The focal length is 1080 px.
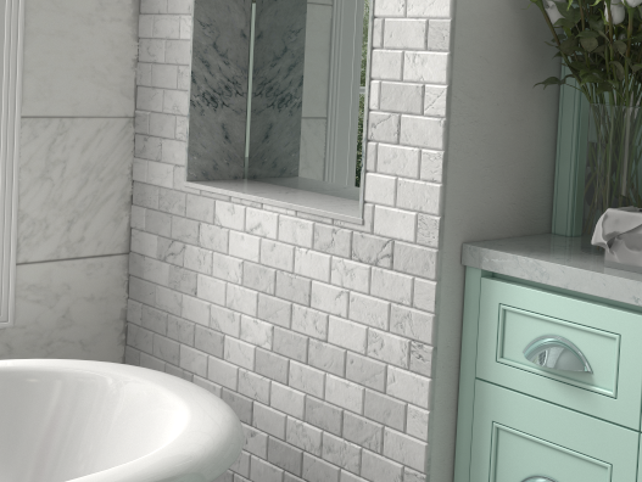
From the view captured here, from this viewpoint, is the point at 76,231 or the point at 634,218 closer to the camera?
the point at 634,218

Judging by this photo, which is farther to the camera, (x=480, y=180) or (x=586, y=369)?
(x=480, y=180)

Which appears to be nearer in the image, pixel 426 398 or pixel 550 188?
pixel 426 398

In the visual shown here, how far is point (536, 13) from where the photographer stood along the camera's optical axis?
2.28 meters

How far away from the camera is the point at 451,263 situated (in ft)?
7.31

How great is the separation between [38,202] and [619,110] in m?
1.59

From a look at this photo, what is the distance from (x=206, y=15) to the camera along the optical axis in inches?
112

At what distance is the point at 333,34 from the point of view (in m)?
2.68

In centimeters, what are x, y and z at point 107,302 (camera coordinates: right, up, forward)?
(-59, -17, 313)

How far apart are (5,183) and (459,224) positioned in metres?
1.28

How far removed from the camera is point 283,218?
2586mm

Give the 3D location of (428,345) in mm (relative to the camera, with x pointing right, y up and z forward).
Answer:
(221, -213, 2245)

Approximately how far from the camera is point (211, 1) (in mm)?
2844

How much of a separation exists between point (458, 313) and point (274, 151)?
2.78ft

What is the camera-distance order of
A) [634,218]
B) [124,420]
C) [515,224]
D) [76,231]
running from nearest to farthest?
1. [634,218]
2. [515,224]
3. [124,420]
4. [76,231]

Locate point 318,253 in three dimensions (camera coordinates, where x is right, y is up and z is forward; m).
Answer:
(0.00, -0.03, 2.49)

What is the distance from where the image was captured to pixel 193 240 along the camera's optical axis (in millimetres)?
2889

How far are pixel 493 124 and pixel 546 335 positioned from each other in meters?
0.46

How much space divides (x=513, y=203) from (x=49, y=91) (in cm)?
131

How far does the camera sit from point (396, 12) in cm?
223

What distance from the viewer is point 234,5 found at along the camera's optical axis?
9.49ft

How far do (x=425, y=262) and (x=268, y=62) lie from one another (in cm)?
92

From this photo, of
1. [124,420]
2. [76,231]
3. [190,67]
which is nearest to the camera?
[124,420]
